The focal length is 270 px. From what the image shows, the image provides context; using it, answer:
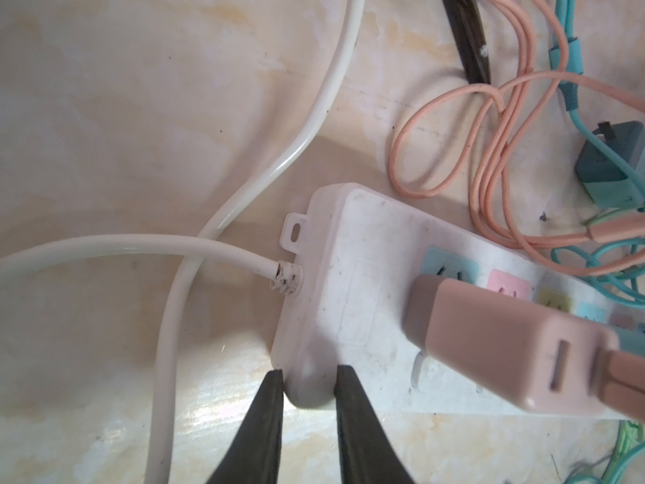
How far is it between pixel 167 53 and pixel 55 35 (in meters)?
0.03

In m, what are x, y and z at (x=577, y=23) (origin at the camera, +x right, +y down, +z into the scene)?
(0.184, -0.148, 0.201)

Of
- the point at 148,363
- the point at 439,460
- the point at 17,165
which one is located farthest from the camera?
the point at 439,460

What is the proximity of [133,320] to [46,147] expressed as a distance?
6.0 centimetres

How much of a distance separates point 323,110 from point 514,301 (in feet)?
0.27

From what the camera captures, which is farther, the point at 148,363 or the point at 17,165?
the point at 148,363

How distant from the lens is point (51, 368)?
0.09m

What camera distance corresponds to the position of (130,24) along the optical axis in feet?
0.28

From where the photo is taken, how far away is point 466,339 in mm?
87

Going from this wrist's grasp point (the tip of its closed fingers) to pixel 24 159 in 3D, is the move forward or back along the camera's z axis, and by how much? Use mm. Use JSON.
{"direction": "back", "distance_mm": 19}

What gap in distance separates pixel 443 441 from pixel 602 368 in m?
0.13

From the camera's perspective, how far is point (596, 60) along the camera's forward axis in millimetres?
217

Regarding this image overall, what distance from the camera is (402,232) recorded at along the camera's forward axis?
0.11m

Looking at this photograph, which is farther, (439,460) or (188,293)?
(439,460)

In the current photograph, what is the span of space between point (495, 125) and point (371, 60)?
0.09 meters

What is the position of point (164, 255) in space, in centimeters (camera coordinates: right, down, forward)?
(-5.9, 0.5, 9.7)

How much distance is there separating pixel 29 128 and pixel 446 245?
15.3 cm

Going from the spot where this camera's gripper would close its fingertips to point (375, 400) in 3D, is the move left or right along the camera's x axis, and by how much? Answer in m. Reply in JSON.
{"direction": "right", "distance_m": 0.026}

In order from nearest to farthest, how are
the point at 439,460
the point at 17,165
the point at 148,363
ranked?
the point at 17,165, the point at 148,363, the point at 439,460

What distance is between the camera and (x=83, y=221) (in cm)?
8.5

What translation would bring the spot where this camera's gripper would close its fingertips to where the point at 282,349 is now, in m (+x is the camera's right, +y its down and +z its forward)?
(-0.010, -0.008, 0.009)

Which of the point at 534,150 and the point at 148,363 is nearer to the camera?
the point at 148,363

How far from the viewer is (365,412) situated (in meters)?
0.07

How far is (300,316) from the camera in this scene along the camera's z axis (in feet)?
0.33

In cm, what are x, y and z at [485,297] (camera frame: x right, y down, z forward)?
(4.9, 1.5, 8.6)

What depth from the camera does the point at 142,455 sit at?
10.1 cm

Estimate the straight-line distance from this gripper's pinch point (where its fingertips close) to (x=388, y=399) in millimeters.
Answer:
38
